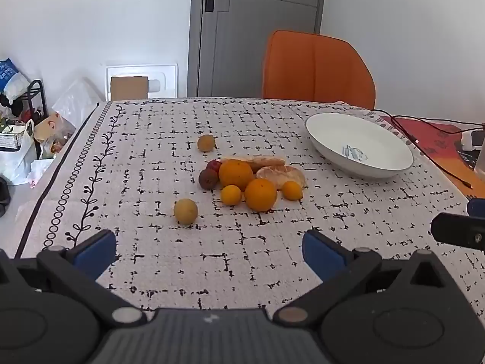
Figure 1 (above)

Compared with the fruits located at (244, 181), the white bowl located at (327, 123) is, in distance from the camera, farther.
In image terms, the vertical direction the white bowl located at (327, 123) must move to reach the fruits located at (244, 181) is down.
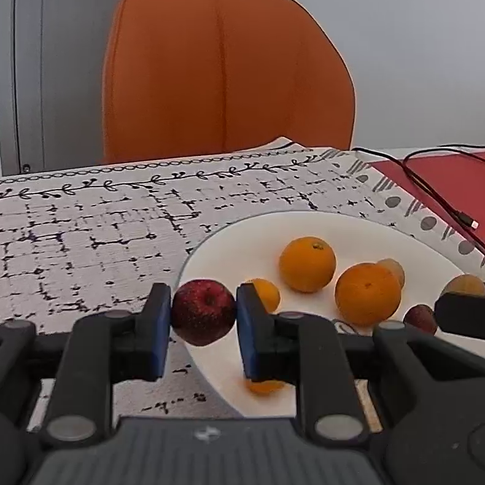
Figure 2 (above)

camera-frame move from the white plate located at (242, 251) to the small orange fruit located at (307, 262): 42 mm right, 7 mm down and 9 mm back
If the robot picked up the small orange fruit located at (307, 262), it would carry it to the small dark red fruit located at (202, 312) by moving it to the left in the frame.
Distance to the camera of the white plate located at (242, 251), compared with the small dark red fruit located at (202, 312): farther.
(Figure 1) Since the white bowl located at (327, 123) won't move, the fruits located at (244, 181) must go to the right in the image to meet it.
